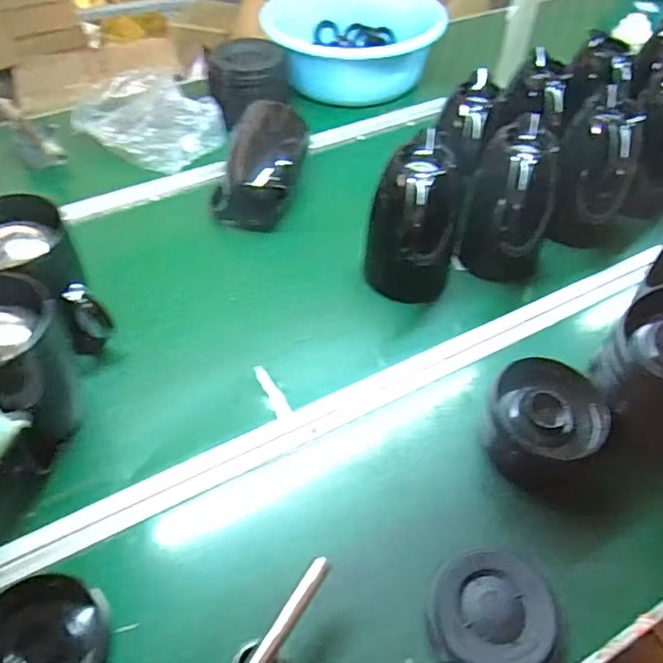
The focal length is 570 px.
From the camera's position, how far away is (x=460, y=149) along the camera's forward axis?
79.5cm

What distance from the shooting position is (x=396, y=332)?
86.6 cm

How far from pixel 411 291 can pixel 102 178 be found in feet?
2.102

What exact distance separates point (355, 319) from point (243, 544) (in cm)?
37.7

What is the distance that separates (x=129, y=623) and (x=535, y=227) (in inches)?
27.58

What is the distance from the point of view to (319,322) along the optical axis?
83.8 cm

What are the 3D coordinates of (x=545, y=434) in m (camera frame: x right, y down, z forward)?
(0.237, 0.114, 0.630)

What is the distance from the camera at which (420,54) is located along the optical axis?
47.44 inches

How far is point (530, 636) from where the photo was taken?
1.694 feet

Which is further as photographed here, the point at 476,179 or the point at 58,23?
the point at 58,23

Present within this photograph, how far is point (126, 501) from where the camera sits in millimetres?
627

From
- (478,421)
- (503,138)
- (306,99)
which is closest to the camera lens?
(478,421)

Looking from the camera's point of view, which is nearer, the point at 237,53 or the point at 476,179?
the point at 476,179

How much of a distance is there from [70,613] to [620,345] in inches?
24.14

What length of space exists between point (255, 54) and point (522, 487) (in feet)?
2.911

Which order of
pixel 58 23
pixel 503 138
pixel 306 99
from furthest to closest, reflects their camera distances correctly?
pixel 58 23
pixel 306 99
pixel 503 138

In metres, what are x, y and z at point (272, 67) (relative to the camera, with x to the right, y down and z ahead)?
(-0.111, -0.498, 1.072)

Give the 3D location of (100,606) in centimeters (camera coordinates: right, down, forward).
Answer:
(-22.0, 26.2, 54.2)

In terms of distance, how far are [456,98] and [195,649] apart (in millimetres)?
779

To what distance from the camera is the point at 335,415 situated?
2.268 ft

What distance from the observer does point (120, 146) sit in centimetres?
105.4

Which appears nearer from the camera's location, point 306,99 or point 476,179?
point 476,179

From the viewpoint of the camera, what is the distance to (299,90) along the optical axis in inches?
50.67
